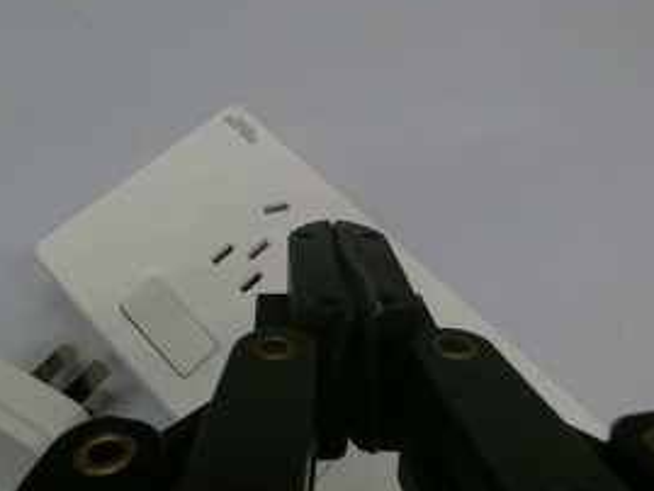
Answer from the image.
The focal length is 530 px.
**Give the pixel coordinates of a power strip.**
(x=183, y=246)

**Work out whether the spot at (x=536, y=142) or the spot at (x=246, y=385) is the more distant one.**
spot at (x=536, y=142)

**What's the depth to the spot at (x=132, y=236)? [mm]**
160

